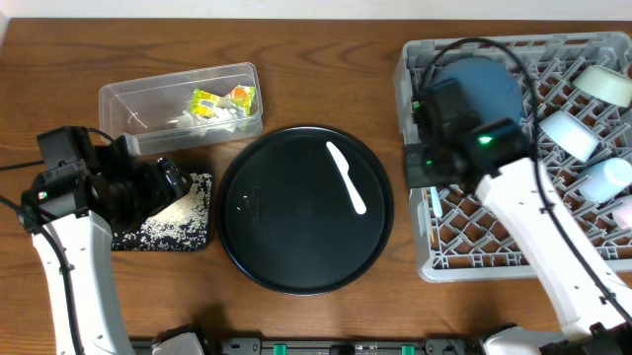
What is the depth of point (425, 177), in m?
0.67
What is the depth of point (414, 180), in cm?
66.7
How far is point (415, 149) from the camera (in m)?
0.67
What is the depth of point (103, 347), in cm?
40.4
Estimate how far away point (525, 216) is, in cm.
45.2
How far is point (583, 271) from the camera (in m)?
0.42
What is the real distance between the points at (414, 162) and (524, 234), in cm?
23.7
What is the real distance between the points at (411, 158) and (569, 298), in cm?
30.3
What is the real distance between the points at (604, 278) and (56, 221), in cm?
54.1
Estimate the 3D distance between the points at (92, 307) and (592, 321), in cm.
45.6
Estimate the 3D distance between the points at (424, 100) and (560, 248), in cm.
24.1
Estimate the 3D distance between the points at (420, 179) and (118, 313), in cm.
43.4
